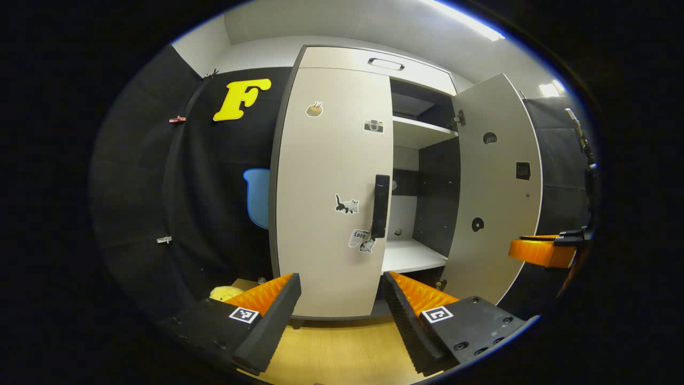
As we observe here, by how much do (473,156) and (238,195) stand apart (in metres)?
0.921

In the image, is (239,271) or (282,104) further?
(239,271)

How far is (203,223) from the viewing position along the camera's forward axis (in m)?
0.667

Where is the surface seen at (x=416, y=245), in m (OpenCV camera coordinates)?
(0.300, 0.230, 0.612)

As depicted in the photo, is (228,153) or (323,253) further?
(228,153)

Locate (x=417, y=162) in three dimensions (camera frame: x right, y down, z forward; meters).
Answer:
(0.337, -0.163, 0.695)

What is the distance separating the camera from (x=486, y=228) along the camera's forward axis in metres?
0.299

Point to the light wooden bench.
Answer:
[342,353]

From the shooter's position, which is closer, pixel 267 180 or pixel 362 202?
pixel 362 202

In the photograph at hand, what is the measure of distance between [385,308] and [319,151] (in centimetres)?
59.7

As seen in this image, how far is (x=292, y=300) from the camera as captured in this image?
0.113 m

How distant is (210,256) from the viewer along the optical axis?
68.7 cm

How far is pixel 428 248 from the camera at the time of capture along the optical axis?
0.563 m

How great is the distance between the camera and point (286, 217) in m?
0.360

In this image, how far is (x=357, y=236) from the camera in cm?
38.0

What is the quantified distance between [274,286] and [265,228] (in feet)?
2.293

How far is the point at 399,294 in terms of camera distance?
10.1 centimetres

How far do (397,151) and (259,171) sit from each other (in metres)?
0.614
